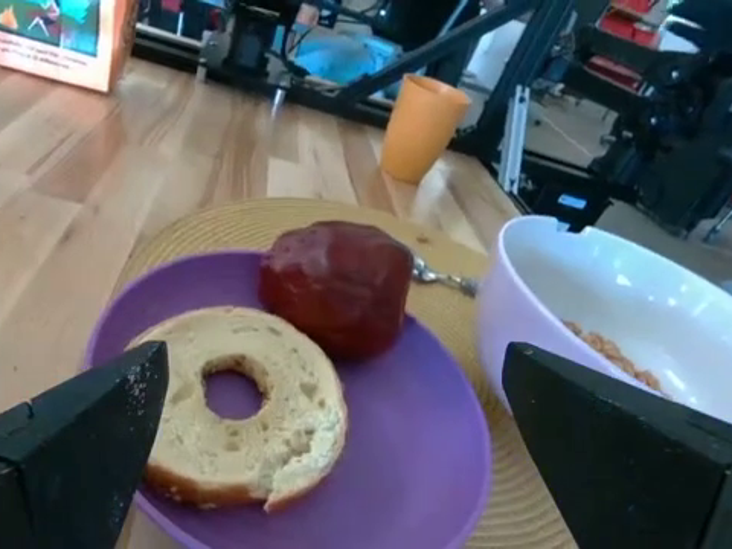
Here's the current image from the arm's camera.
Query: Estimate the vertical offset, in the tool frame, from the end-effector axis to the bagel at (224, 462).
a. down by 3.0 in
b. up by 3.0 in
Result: a
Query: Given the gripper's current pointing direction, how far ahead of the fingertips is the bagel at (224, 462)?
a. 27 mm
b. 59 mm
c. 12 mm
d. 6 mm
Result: b
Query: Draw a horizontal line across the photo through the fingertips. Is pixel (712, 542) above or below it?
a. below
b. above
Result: a
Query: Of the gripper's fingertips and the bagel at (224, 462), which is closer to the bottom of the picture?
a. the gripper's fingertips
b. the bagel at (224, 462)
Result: b
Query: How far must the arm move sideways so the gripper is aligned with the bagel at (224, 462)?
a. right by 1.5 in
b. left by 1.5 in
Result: b
